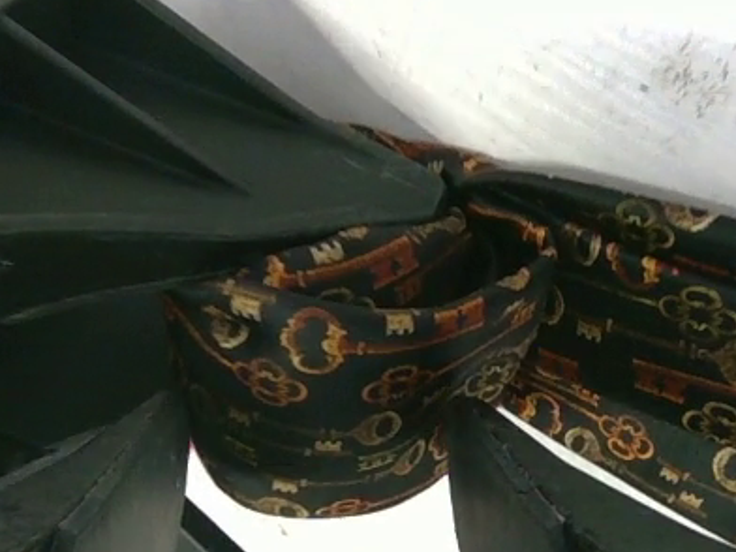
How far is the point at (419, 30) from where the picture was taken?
approximately 14.9 cm
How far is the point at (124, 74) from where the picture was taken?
approximately 14.7 cm
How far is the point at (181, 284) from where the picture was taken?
approximately 12.8 cm
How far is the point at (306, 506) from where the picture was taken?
approximately 14.5 cm
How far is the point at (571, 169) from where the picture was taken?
approximately 14.4 cm
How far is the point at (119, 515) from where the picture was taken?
approximately 9.6 cm
